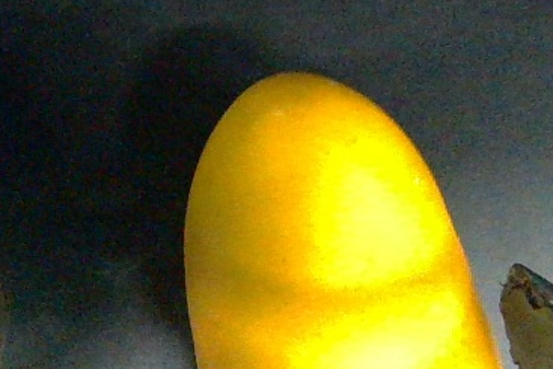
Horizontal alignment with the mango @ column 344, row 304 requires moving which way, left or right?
Right.
